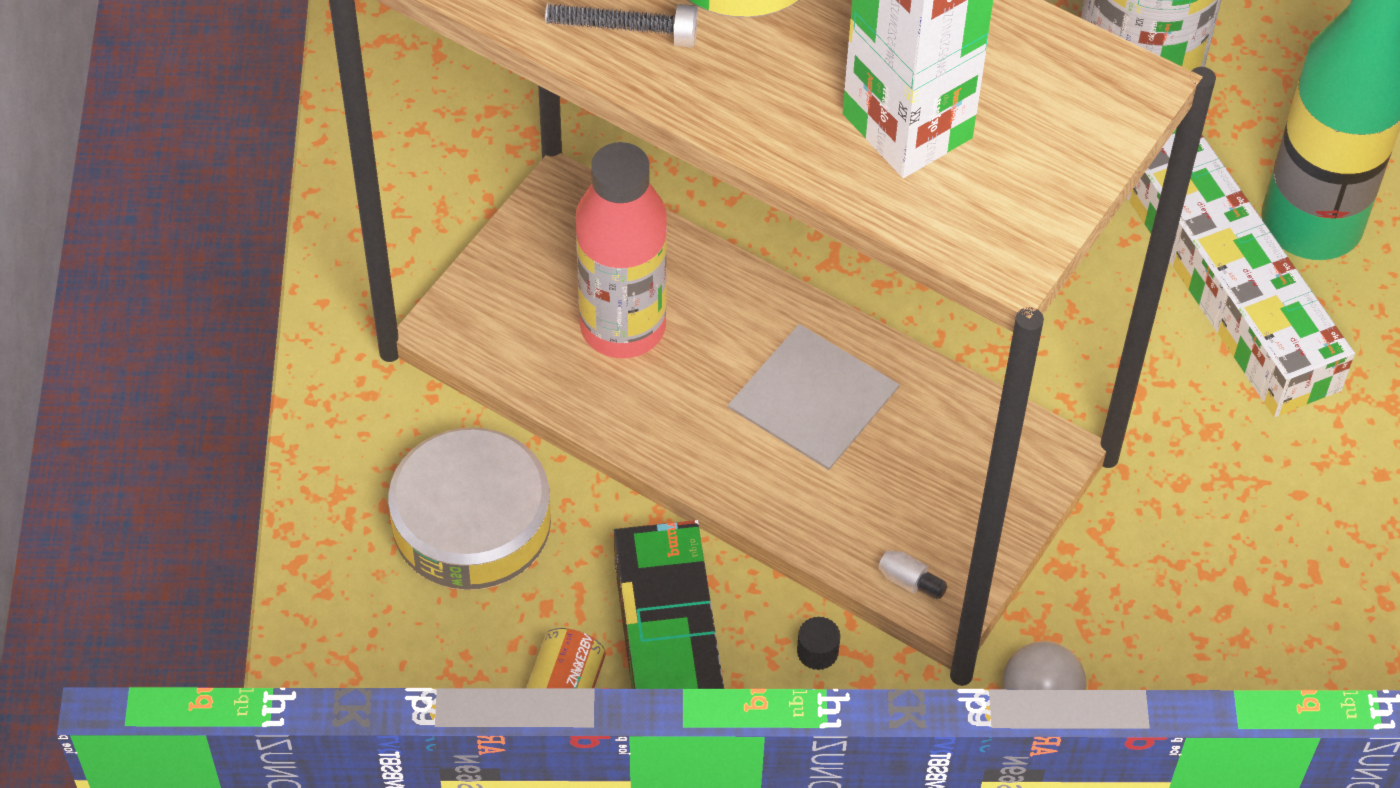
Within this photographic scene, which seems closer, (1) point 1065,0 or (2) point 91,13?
(1) point 1065,0

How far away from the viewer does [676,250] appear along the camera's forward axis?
1.619 metres

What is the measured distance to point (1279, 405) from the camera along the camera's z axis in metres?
1.570

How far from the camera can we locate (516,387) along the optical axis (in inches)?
61.65

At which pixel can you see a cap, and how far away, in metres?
(818, 643), 1.478 metres

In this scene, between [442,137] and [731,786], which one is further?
[442,137]

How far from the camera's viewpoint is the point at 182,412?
2.417m

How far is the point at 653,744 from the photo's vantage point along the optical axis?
3.540 ft

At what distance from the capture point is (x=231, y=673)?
2.281 meters

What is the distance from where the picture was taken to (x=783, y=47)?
129.9 centimetres

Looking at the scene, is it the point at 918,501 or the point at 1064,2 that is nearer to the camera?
the point at 918,501

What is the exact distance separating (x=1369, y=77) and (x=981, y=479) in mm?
296

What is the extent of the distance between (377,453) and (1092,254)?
0.425m

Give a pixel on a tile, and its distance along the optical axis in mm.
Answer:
(813, 396), 1562 mm

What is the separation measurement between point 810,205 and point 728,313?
1.144 feet

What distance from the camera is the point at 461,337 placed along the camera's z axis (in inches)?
62.35

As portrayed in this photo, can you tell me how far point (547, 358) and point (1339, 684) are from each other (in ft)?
1.509

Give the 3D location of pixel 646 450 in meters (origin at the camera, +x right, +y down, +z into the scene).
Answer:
(-0.029, 0.031, 1.544)

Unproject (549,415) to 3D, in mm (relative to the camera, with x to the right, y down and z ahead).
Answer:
(-82, 12, 1556)
